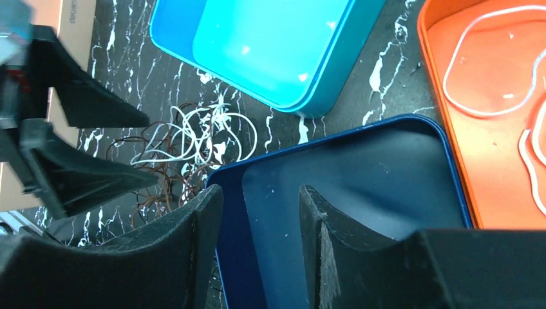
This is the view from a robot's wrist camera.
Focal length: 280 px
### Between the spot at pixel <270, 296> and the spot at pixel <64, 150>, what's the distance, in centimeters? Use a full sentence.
The direct distance between the spot at pixel <270, 296> and the spot at pixel <64, 150> works out to 21.7 cm.

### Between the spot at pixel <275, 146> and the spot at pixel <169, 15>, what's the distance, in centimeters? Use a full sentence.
The direct distance between the spot at pixel <275, 146> and the spot at pixel <169, 15> works out to 16.8 cm.

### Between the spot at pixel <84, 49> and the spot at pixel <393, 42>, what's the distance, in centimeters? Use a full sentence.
The direct distance between the spot at pixel <84, 49> and the spot at pixel <393, 42> works out to 43.0 cm.

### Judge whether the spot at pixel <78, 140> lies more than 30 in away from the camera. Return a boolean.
false

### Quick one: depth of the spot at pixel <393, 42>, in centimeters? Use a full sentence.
The spot at pixel <393, 42> has a depth from the camera of 21.9 cm.

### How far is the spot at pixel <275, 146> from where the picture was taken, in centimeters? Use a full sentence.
The spot at pixel <275, 146> appears at a camera distance of 27.2 cm.

